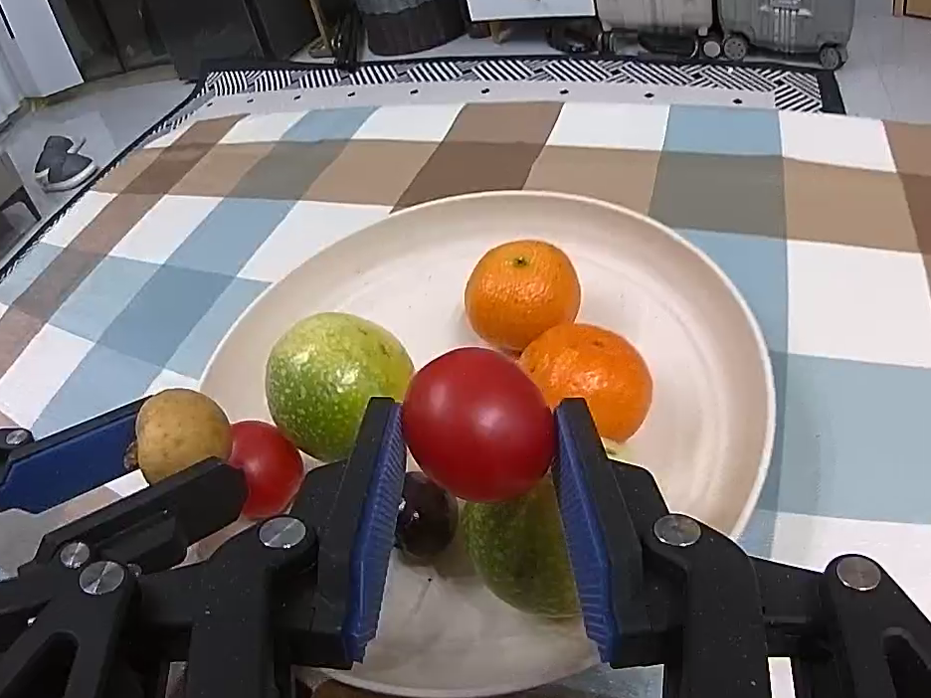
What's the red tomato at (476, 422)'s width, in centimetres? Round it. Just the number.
3
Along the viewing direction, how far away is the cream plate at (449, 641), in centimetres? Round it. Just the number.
15
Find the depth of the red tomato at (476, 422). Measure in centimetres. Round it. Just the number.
11
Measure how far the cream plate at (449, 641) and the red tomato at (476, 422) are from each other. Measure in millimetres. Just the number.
84
